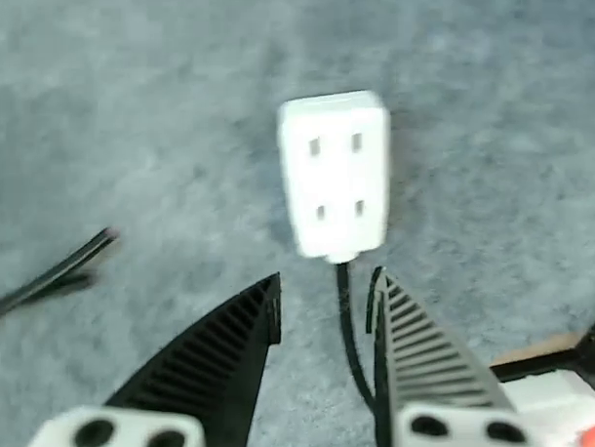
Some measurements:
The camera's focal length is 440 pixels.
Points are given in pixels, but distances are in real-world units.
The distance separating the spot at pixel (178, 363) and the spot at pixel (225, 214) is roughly 0.071 m.
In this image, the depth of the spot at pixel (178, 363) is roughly 0.093 m.
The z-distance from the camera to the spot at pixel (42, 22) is 0.123 m.
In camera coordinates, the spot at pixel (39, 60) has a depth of 0.128 m.
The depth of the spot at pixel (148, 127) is 0.139 m.
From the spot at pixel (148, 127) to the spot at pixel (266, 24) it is 0.048 m.
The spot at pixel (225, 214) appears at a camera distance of 0.156 m.
